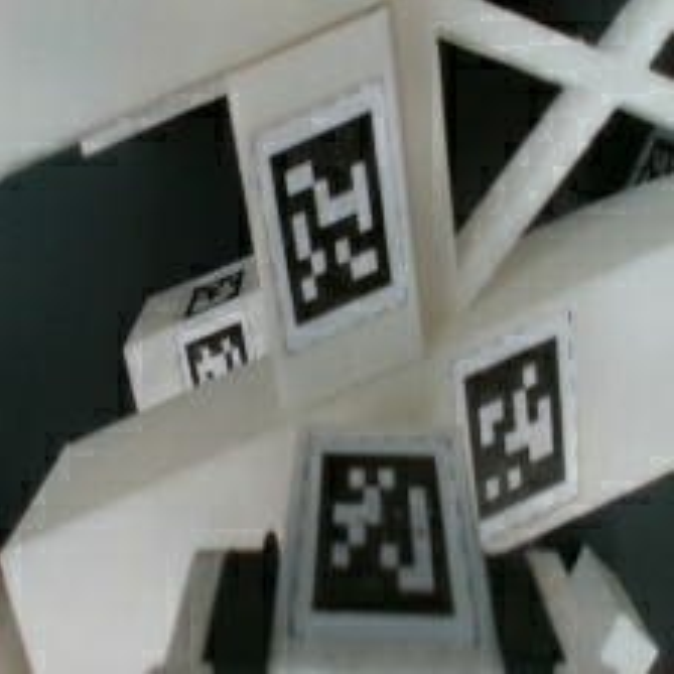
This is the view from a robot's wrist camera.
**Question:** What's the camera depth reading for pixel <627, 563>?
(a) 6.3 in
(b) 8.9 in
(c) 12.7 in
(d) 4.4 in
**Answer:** (b) 8.9 in

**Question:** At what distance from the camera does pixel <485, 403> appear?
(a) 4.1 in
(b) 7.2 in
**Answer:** (a) 4.1 in

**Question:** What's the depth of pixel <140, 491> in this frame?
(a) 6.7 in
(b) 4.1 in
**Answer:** (b) 4.1 in

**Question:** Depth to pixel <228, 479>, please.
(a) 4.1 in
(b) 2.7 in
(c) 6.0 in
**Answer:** (a) 4.1 in

